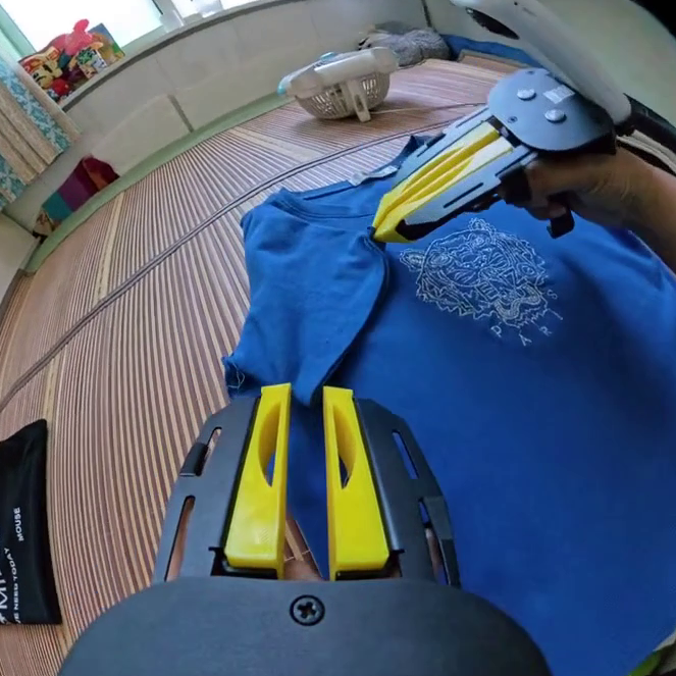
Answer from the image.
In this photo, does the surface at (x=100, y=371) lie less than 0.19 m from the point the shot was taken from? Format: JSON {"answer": false}
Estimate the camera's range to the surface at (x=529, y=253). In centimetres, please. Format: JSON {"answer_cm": 40.7}
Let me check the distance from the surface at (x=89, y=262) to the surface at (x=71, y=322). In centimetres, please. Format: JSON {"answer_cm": 33.7}
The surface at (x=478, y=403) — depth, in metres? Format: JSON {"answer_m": 0.302}
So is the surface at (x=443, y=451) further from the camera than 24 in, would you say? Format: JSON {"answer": false}
